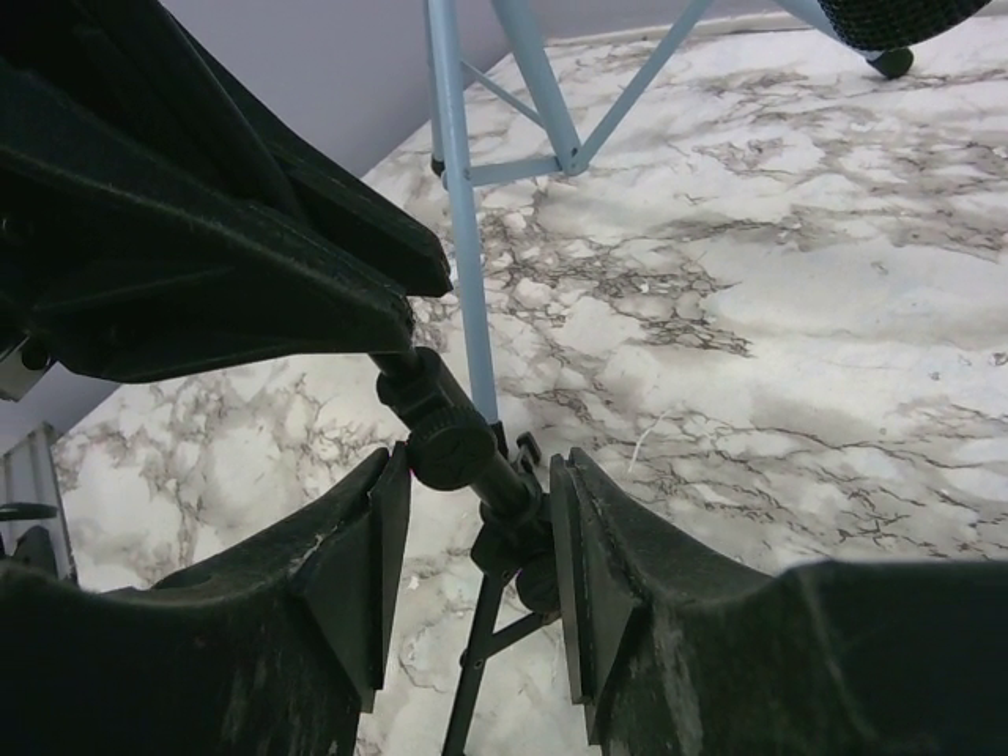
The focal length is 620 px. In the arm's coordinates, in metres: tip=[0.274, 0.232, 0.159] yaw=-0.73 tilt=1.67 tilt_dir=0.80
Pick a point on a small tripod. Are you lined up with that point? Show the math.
Small tripod: at (457, 452)
Where the gripper would land if lowered vertically: (484, 463)
Error right in the image ≈ -0.004 m
Error up in the image ≈ 0.002 m
Image right, in the arm's axes = (cos(yaw), sin(yaw)) = (cos(-0.73), sin(-0.73)) = (0.745, -0.667)
Image up, in the arm's axes = (-sin(yaw), cos(yaw)) = (0.667, 0.745)
Move = error right × image right + error up × image up = -0.004 × (0.745, -0.667) + 0.002 × (0.667, 0.745) = (-0.002, 0.004) m
Goal = tip + move = (0.274, 0.232) + (-0.002, 0.004) = (0.272, 0.236) m
Distance to move = √((-0.002)² + 0.004²) = 0.004 m
Lined up (within 0.02 m)? 0.004 < 0.02, so yes
